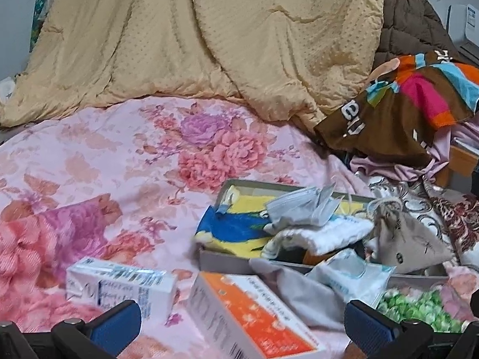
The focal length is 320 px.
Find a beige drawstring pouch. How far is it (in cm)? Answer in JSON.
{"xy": [403, 240], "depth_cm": 39.1}
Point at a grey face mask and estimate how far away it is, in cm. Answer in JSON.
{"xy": [302, 206], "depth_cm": 42.4}
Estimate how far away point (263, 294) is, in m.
0.319
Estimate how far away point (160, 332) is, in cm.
26.9
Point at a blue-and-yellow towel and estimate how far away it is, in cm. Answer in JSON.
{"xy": [234, 227], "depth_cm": 50.8}
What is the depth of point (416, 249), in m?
0.379
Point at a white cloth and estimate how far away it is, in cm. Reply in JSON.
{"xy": [328, 233], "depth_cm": 37.6}
